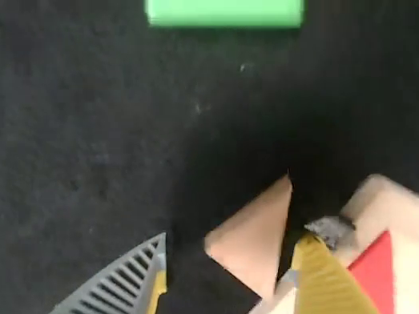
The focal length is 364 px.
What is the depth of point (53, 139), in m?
0.102
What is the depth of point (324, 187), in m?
0.109
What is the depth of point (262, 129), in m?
0.099
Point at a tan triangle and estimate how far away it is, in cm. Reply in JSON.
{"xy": [257, 224], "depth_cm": 10.8}
